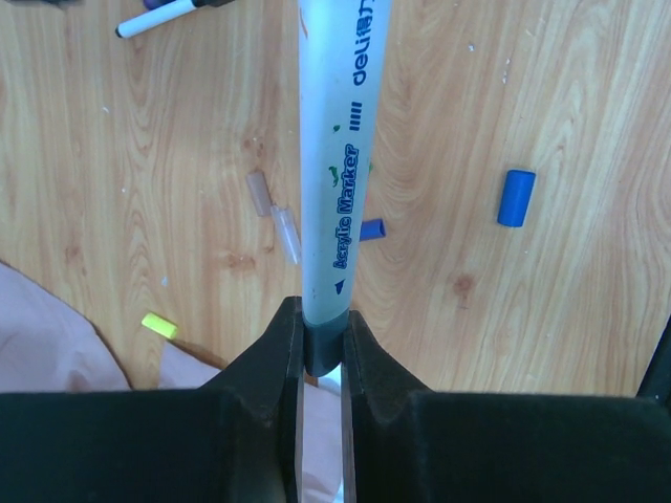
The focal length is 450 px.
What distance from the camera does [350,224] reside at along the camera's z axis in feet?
0.29

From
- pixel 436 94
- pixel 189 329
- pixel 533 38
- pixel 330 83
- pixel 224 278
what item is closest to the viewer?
pixel 330 83

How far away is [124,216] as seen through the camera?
1.247 feet

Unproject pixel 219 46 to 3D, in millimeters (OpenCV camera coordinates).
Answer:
(-79, -139, 305)

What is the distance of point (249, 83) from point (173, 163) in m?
0.09

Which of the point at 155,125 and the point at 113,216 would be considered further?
the point at 113,216

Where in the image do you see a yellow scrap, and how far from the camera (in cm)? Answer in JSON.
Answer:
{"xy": [158, 326], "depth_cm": 39.6}

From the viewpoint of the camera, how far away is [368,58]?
64mm

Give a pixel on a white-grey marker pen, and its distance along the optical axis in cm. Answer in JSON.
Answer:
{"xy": [340, 157], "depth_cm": 7.5}

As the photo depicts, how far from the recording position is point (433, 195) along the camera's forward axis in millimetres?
286

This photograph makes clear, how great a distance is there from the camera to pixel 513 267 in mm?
283

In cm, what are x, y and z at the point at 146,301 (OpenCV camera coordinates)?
(-17.0, 4.5, 40.0)

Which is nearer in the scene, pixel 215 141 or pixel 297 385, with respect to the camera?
pixel 297 385

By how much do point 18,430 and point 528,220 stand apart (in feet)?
0.91

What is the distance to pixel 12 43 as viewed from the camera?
367mm

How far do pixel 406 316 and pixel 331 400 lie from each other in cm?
8.0

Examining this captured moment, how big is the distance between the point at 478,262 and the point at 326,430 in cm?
15.7

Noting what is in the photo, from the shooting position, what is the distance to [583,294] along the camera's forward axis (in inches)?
10.74

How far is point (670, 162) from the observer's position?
0.24m
